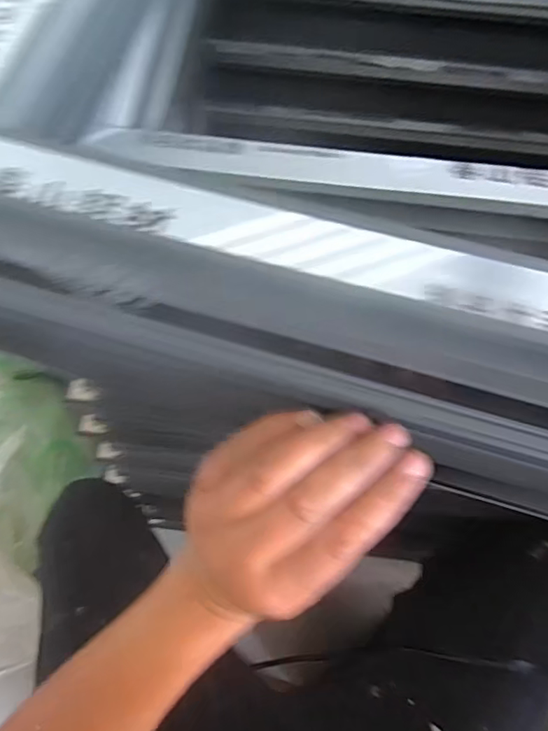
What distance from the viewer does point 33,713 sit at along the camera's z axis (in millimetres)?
297

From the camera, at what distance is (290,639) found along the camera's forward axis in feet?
2.866

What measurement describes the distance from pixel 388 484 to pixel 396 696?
1.212 feet

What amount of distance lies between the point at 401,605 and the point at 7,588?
60.4 centimetres

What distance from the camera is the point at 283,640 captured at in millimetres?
873

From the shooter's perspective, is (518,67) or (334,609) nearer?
(518,67)

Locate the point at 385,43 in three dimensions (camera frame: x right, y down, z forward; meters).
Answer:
(0.128, -0.371, 0.718)

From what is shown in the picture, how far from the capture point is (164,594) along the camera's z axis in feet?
0.974

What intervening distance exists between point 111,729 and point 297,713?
251mm

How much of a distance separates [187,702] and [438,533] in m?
0.326

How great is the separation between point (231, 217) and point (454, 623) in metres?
0.519

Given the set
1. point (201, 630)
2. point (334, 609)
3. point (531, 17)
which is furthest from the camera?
point (334, 609)

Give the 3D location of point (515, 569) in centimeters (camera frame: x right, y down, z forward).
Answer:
(24.1, 20.5, 54.0)

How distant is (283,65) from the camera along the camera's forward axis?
2.376 feet

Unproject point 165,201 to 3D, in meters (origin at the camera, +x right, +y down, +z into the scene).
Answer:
(-0.040, -0.059, 0.211)

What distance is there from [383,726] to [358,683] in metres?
0.043

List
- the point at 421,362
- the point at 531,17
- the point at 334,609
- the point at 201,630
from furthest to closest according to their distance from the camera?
the point at 334,609 → the point at 531,17 → the point at 201,630 → the point at 421,362

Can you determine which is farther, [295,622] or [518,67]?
[295,622]

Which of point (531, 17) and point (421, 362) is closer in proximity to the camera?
point (421, 362)

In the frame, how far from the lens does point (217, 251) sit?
7.94 inches

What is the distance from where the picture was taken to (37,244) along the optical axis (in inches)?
8.61

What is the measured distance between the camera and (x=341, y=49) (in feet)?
2.366

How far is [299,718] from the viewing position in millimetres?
475
